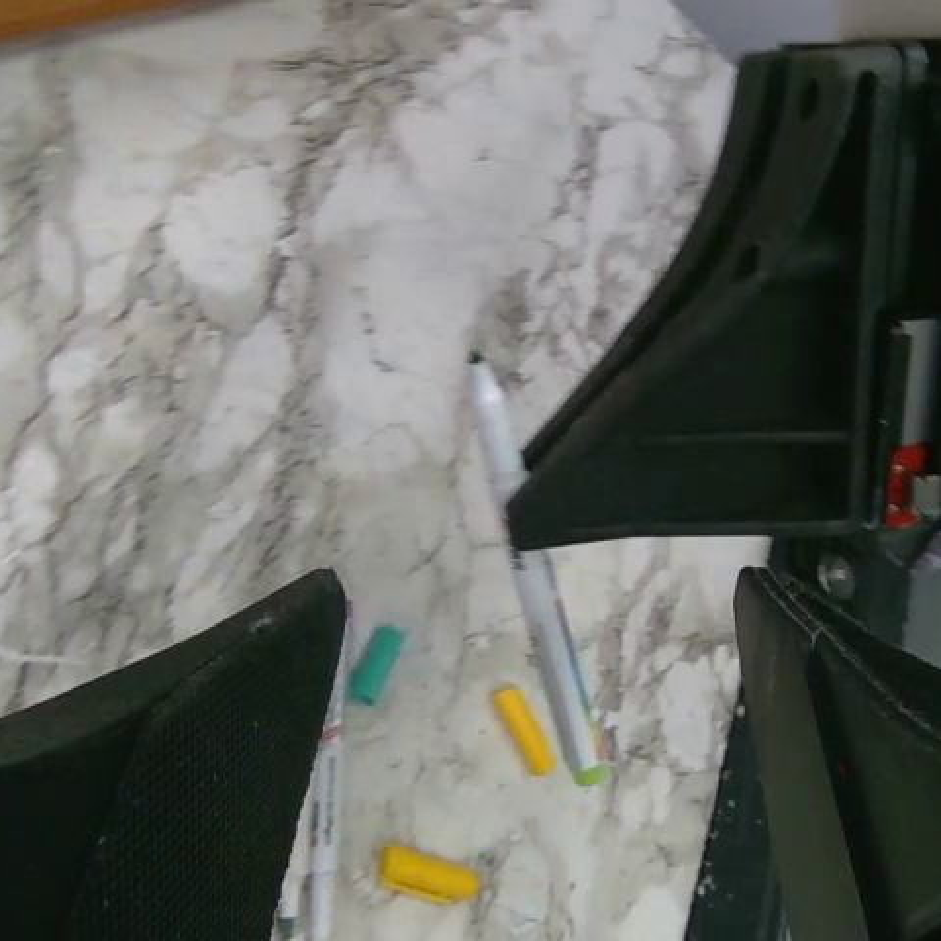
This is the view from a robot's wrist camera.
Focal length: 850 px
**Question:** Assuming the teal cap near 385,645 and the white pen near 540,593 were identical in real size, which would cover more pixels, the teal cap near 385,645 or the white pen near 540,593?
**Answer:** the white pen

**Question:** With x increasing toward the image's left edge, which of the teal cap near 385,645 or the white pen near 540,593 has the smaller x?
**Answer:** the white pen

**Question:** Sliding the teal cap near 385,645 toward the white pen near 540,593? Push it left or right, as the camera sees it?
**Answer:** right

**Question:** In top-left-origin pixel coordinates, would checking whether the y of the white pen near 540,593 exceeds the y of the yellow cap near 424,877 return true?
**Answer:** no

